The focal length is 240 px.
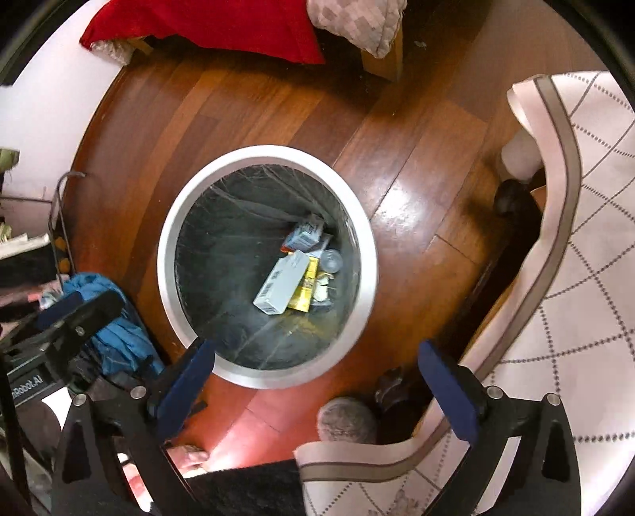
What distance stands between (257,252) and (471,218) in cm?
40.4

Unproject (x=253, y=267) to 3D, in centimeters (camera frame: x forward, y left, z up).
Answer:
(40.5, 10.5, 0.4)

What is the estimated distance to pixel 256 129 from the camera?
1.658 ft

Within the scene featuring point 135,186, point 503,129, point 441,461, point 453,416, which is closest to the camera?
point 453,416

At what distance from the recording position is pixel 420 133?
0.412m

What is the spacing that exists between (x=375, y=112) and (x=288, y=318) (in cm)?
45.1

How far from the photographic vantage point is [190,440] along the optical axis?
62.0 cm

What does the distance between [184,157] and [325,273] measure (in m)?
0.521

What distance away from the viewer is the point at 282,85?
1.587 feet

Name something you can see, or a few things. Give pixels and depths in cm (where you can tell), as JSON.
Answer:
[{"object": "white barcode box", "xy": [281, 284], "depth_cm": 37.1}, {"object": "yellow packet", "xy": [303, 293], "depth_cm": 42.9}, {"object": "blue-and-white carton", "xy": [305, 234], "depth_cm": 38.1}, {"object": "red blanket", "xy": [206, 28]}, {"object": "white diamond-pattern cloth", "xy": [575, 222]}, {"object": "white-rimmed round bin", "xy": [166, 254], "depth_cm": 25.0}]

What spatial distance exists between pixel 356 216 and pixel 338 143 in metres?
0.344

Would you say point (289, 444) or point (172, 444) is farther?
point (172, 444)

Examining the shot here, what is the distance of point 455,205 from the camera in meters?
0.403

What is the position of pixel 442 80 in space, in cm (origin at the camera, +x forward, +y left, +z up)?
(38.4, -29.6, 44.0)

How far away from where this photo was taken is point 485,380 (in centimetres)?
14.8

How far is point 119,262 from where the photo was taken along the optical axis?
2.185ft

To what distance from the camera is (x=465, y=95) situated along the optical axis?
0.373 m

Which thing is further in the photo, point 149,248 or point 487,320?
point 149,248
